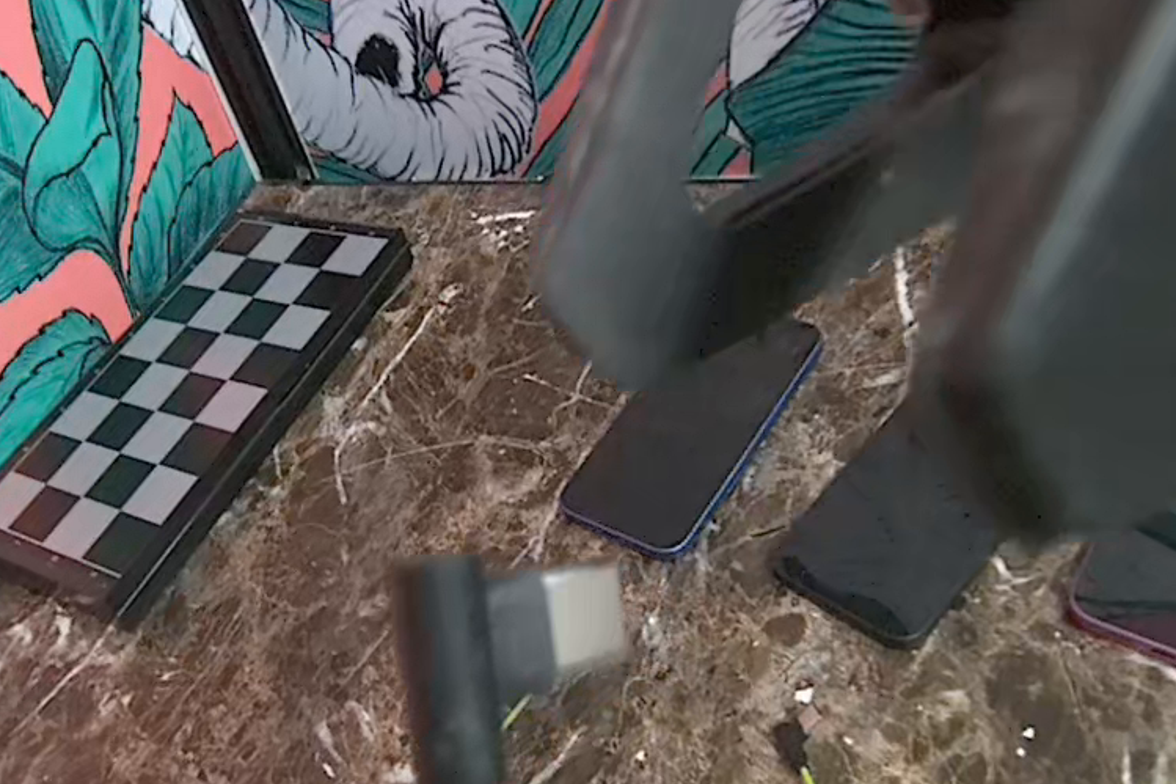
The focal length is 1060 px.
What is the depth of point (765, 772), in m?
0.401
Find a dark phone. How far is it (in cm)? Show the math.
Position in the image: (887, 545)
Opposite edges: (834, 478), (963, 590)
Size in the image = sqrt((963 - 834)**2 + (590 - 478)**2) = 171 px
Real size ~ 7.1 cm
Distance from the camera = focal length * real size / size in the image = 1060 * 7.1 / 171 = 44.0 cm
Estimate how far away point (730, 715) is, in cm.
42.0
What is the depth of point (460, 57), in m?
0.748
